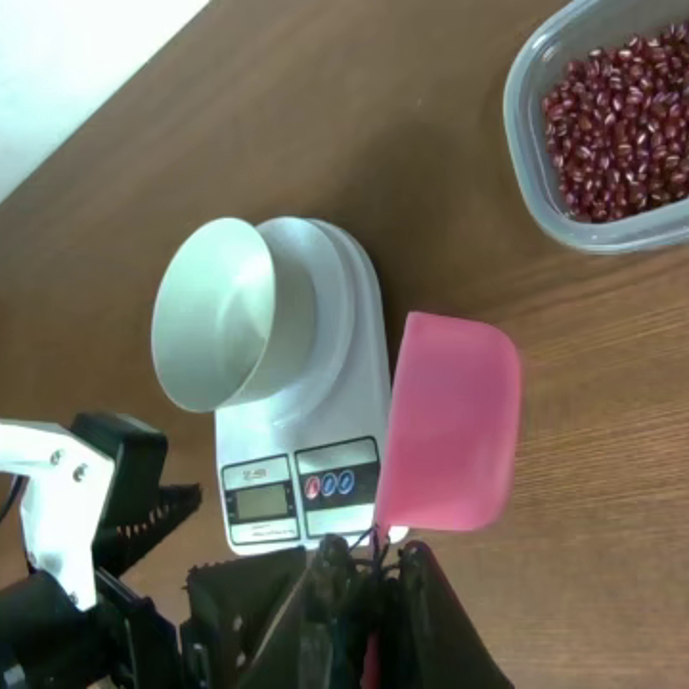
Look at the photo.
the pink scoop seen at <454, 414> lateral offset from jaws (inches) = 0.4 right
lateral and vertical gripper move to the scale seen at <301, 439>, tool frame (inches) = 2.2 left, 5.9 down
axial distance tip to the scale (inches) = 10.5
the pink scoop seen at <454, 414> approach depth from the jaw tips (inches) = 0.7
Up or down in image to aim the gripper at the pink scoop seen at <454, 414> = up
